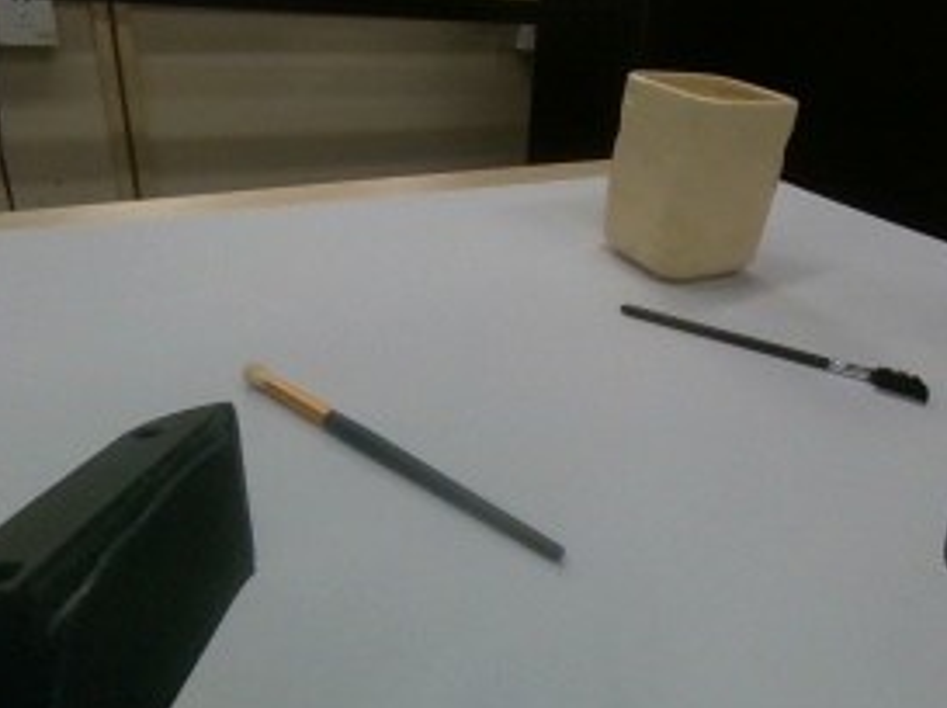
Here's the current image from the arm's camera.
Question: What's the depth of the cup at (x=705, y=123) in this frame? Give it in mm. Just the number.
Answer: 410

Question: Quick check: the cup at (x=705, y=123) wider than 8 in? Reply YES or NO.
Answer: NO.

